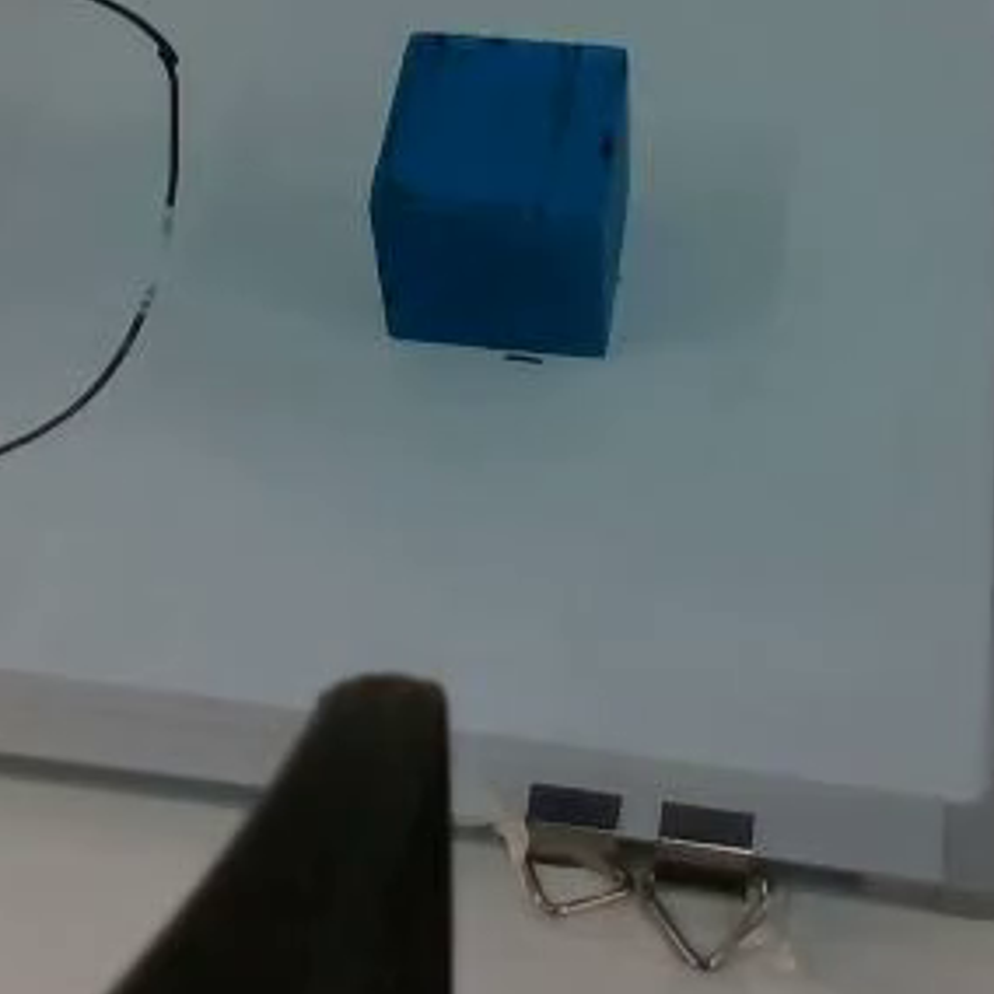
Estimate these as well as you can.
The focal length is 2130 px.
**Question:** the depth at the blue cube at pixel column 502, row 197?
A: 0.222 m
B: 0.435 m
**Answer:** B

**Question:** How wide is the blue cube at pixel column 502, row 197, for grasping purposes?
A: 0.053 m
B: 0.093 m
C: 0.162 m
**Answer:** A

